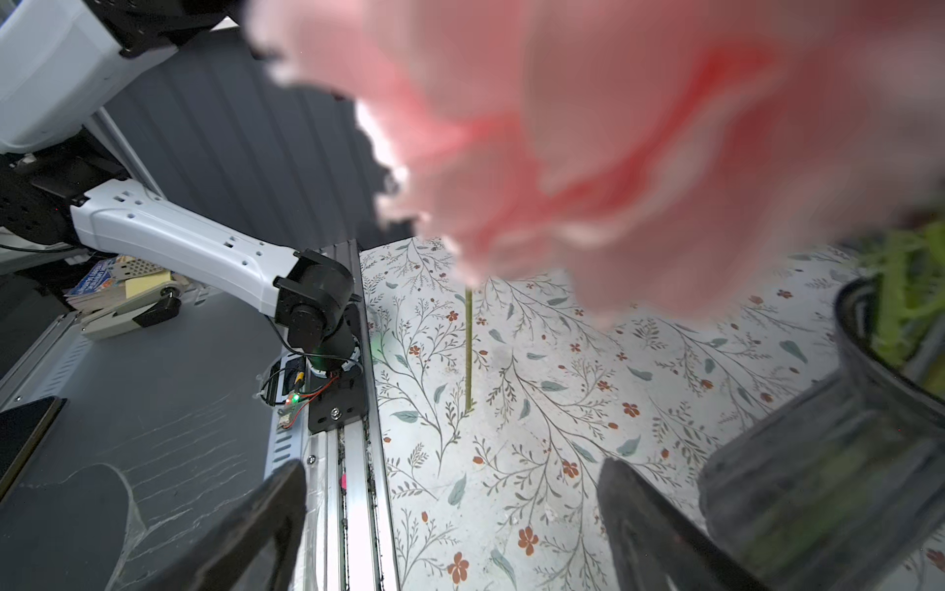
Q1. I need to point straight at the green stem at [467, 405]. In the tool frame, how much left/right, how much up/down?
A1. Right 0.9 cm, then down 20.5 cm.

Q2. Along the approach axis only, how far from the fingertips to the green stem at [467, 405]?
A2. 23.6 cm.

